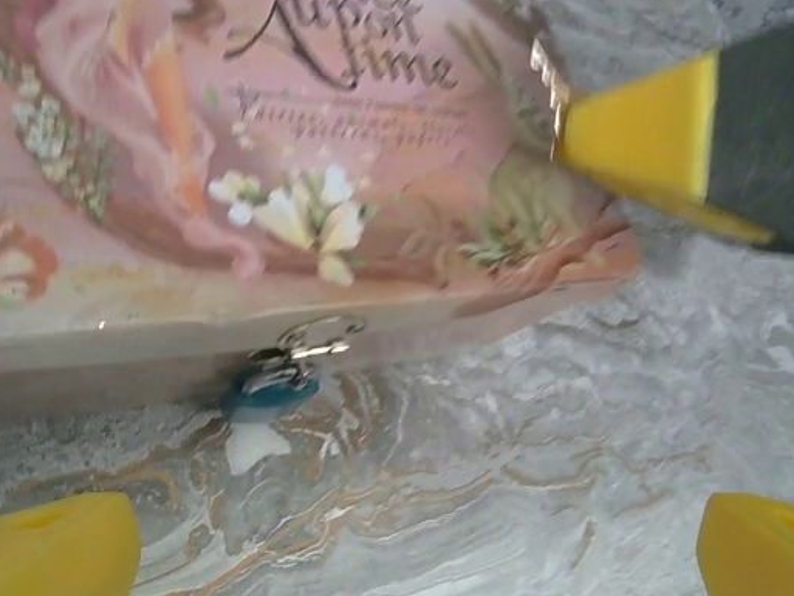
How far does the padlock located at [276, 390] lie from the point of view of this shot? 0.171 m
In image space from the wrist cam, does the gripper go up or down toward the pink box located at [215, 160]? up
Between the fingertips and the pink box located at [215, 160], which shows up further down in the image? the fingertips
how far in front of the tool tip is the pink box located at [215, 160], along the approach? 0.066 m
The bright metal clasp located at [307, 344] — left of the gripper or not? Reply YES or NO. YES
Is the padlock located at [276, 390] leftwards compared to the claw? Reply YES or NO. YES
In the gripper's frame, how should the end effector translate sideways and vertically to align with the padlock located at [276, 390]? 0.039 m left and 0.025 m down
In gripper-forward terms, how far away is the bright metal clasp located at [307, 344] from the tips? 0.057 m
